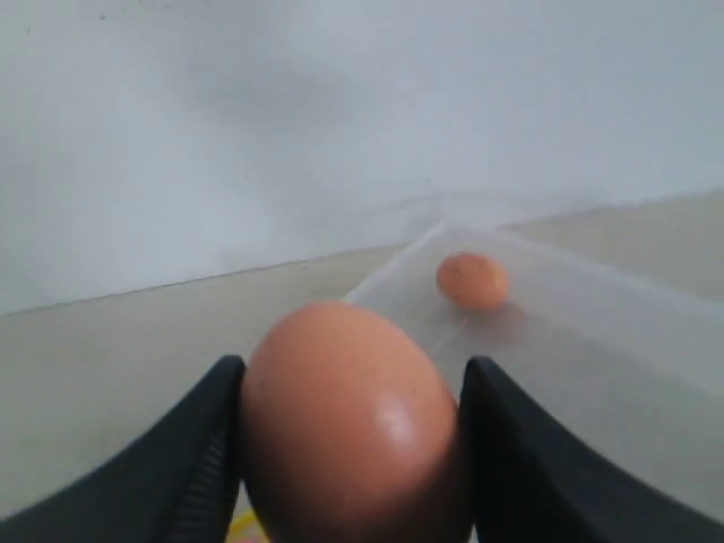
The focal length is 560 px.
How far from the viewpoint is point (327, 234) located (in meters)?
0.561

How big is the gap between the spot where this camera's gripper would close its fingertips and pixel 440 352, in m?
0.300

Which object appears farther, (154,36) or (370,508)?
(154,36)

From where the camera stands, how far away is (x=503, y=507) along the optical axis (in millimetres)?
93

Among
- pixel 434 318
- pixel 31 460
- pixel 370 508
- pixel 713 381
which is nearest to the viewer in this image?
pixel 370 508

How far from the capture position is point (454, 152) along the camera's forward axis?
1.543 ft

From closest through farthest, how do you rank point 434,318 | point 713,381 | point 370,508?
point 370,508 < point 713,381 < point 434,318

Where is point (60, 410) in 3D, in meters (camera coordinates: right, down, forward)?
(-0.302, 0.164, 0.568)

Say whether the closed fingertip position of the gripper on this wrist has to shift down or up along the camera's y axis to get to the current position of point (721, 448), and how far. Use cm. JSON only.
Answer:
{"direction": "down", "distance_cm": 6.9}

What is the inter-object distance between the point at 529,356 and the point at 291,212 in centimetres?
27.5

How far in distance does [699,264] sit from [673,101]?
120 mm

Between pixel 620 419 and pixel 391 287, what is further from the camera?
pixel 391 287

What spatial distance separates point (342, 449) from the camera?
0.090 m

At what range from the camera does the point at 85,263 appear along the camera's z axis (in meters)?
0.666

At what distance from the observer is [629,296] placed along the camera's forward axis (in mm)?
378

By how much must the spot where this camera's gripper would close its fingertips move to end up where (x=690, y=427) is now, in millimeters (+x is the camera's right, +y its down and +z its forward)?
(176, 63, 178)

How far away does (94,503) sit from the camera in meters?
0.068

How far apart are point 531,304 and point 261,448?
34.4cm

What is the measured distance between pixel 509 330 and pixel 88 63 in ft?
1.334

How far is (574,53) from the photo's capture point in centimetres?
39.7

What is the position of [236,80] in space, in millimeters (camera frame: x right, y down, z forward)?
(-101, -137, 460)

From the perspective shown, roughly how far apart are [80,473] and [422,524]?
488mm

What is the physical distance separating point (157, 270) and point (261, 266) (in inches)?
5.30

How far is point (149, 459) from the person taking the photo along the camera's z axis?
7.9cm

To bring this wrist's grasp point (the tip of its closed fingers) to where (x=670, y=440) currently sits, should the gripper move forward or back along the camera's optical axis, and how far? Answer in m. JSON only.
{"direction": "forward", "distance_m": 0.177}

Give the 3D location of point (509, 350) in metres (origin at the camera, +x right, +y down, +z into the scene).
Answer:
(0.103, 0.071, 0.386)
